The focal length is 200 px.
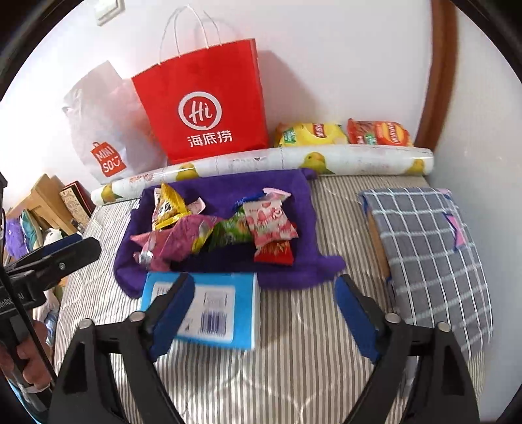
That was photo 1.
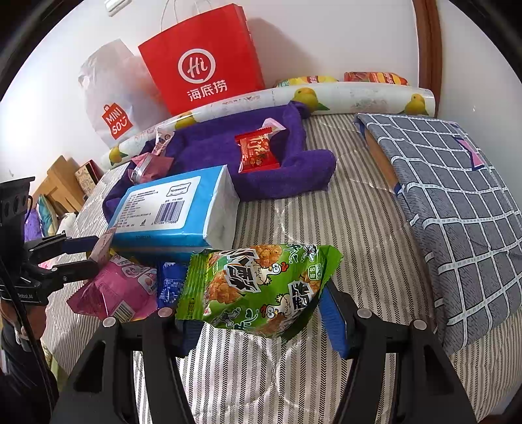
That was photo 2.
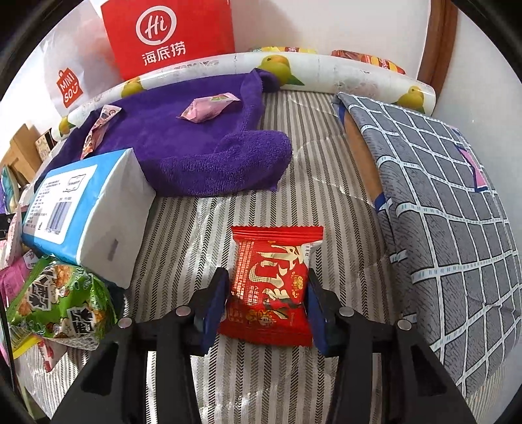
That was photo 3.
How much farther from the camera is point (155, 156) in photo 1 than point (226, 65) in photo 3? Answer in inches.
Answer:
7.1 inches.
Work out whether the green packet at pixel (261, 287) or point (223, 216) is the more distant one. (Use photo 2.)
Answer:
Point (223, 216).
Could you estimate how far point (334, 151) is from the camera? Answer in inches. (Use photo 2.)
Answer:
10.9 inches.
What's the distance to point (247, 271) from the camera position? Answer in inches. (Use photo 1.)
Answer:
11.3 inches.
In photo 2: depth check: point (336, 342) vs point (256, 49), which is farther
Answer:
Point (256, 49).
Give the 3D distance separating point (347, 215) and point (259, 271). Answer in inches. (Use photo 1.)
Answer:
7.2 inches.
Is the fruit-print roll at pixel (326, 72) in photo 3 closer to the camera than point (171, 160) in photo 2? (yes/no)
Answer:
Yes.
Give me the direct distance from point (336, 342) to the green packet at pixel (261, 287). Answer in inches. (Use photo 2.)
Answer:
1.7 inches.
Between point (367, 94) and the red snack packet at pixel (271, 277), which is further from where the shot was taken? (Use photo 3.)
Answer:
Point (367, 94).
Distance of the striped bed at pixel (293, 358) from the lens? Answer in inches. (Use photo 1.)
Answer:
8.4 inches.
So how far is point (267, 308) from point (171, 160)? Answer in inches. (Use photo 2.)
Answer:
12.9 inches.
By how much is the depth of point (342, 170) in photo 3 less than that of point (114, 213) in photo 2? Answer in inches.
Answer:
1.1 inches.
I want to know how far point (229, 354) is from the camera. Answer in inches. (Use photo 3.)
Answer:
3.9 inches.
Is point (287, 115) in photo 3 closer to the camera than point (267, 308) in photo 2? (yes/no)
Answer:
No.
